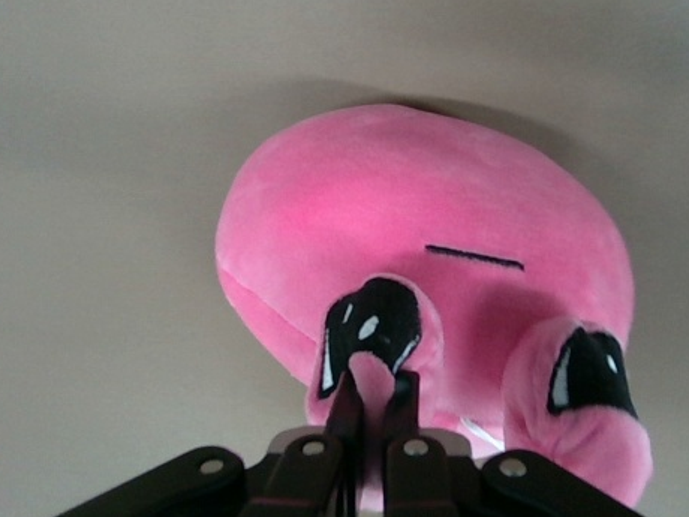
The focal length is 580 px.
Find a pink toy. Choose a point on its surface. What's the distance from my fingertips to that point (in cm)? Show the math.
Where the fingertips would meet: at (378, 426), depth ≈ 16.4 cm
Pink toy: at (396, 237), depth ≈ 19.4 cm
Forward = object depth − fingertip depth = 19.4 − 16.4 = 3.0 cm
Right of the fingertips ≈ 0.4 cm
Down from the fingertips ≈ -5.2 cm
Straight-line distance = √(forward² + right² + down²) = √(3.0² + 0.4² + (-5.2)²) = 6.0 cm
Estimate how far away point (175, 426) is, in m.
0.403
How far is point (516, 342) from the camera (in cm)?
18.4
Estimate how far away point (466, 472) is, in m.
0.117
